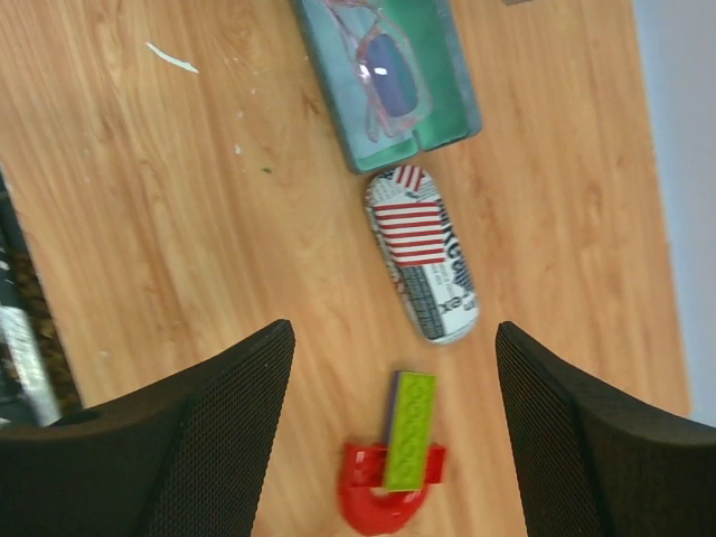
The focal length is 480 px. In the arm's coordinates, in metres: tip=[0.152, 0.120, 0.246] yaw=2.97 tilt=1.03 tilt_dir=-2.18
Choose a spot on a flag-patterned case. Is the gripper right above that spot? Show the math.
Flag-patterned case: at (411, 223)
Spot straight below the gripper: (211, 299)
Offset right in the image: about 0.148 m
Offset up in the image: about 0.060 m
Image right, in the arm's axes = (cos(yaw), sin(yaw)) = (cos(2.97), sin(2.97)) = (-0.985, 0.171)
Image up, in the arm's axes = (-sin(yaw), cos(yaw)) = (-0.171, -0.985)
Move = offset right * image right + offset up * image up = 0.148 * (-0.985, 0.171) + 0.060 * (-0.171, -0.985) = (-0.156, -0.034) m
New position = tip + move = (0.152, 0.120) + (-0.156, -0.034) = (-0.004, 0.086) m
Length of the move = sqrt((-0.156)^2 + (-0.034)^2) = 0.160 m
Lined up (within 0.02 m)? 0.160 >= 0.02, so no
